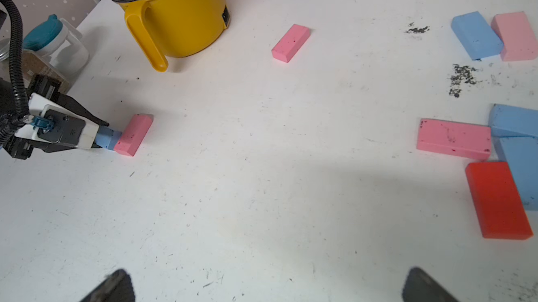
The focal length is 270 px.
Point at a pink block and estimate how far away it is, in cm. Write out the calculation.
Pixel: (444, 137)
Endpoints: (453, 155), (457, 122)
Size in pixels = √((457 - 453)² + (155 - 122)²) = 33 px
Actual size ≈ 3.2 cm
Depth = focal length · actual size / size in pixels = 270 · 3.2 / 33 = 26.2 cm
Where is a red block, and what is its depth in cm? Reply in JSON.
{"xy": [503, 222], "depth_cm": 22.5}
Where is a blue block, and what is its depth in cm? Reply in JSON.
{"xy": [519, 151], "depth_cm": 24.7}
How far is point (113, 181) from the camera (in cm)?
38.5
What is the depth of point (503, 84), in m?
0.299
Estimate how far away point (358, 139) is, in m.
0.314
